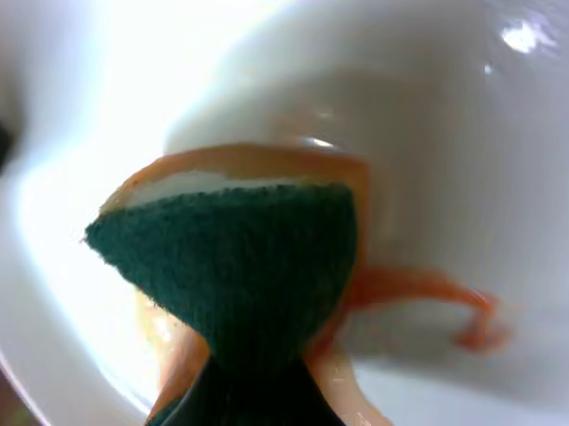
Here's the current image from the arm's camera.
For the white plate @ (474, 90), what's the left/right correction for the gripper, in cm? Right by 4.2 centimeters.
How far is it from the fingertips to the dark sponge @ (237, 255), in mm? 37 millimeters.
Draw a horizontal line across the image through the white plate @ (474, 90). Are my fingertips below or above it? Below.
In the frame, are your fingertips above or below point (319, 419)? Above.
